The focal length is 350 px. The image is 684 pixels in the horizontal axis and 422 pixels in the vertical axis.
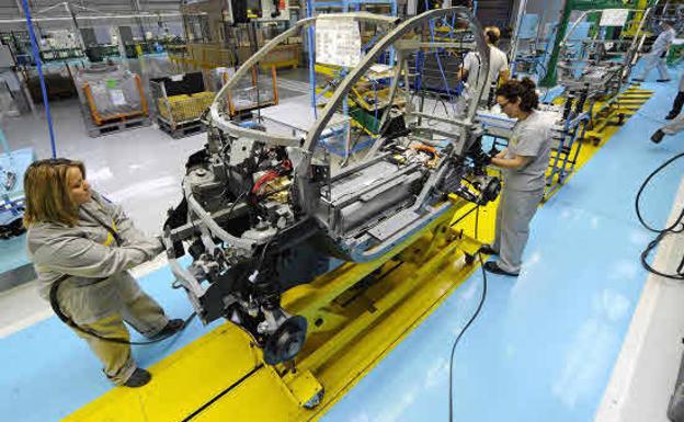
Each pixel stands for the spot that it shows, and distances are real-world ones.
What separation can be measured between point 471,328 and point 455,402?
28.6 inches

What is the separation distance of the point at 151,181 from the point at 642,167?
26.8ft

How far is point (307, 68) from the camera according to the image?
17.0 meters

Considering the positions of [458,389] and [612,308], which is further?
[612,308]

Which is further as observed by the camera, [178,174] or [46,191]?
[178,174]

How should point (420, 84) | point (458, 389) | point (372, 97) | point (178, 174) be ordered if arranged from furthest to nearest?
point (420, 84) > point (372, 97) > point (178, 174) > point (458, 389)

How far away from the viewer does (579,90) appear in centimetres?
546

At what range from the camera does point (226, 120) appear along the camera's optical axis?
2.41 m

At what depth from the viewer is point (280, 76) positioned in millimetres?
15312

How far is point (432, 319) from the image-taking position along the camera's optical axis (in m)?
3.14

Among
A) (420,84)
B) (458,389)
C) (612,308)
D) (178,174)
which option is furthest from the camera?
(420,84)

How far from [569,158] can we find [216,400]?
657 cm

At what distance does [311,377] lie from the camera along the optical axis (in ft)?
7.77

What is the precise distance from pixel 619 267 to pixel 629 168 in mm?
3141

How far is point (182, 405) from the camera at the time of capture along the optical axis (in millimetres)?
2453

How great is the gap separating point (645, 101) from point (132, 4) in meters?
23.0

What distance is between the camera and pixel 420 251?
138 inches

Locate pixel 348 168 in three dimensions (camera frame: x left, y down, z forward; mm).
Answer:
(-52, -371, 3057)

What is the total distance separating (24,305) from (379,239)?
136 inches

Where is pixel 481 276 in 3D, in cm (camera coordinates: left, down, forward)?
(-144, 68, 363)

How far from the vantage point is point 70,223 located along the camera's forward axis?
6.60ft

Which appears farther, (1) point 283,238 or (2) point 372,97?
(2) point 372,97

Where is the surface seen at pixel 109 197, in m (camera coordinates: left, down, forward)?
(3.43, -0.19, 5.18)
